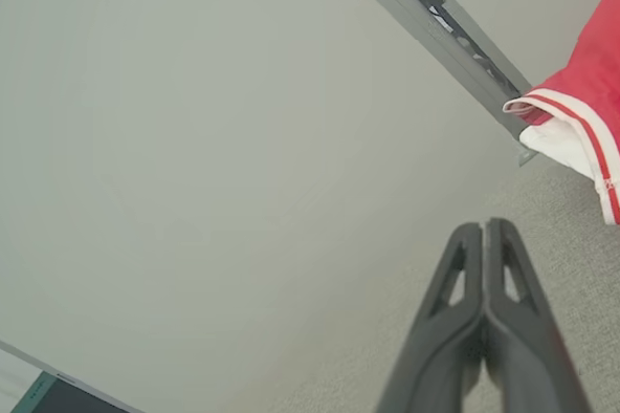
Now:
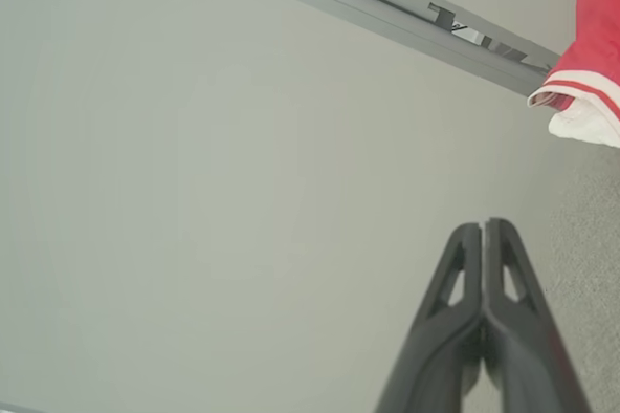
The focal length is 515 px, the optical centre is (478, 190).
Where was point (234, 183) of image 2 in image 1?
[157, 76]
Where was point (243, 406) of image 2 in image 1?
[75, 310]
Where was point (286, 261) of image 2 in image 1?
[182, 176]
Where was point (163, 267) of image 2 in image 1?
[42, 135]
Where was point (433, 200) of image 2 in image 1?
[358, 169]
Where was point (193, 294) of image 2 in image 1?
[65, 174]
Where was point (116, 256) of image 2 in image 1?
out of view
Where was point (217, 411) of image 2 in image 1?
[43, 306]
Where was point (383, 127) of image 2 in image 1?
[337, 80]
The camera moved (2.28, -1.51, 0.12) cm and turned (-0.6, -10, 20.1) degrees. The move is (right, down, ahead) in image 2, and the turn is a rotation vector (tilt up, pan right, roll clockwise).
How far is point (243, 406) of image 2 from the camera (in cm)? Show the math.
In image 1: (75, 310)
Lens distortion: too large to triangulate
Estimated depth ~ 94.4 cm
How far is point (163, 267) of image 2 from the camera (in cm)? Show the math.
In image 1: (42, 135)
Lens distortion: too large to triangulate
Estimated depth ~ 81.6 cm
